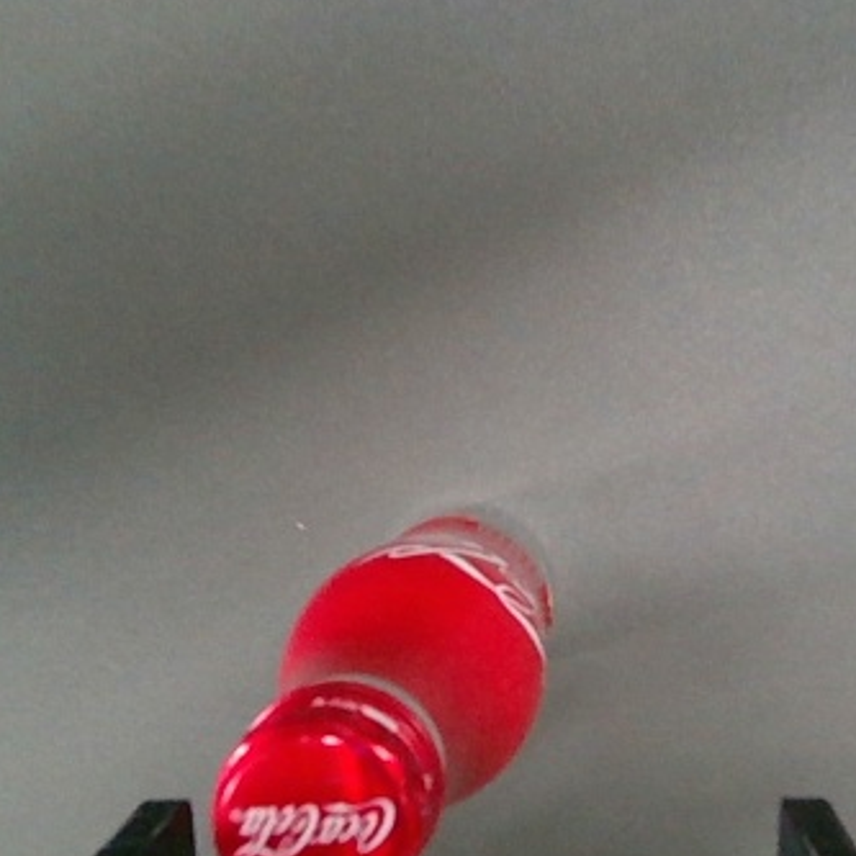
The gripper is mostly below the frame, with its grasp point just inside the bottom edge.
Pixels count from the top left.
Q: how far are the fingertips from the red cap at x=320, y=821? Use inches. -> 1.6 inches
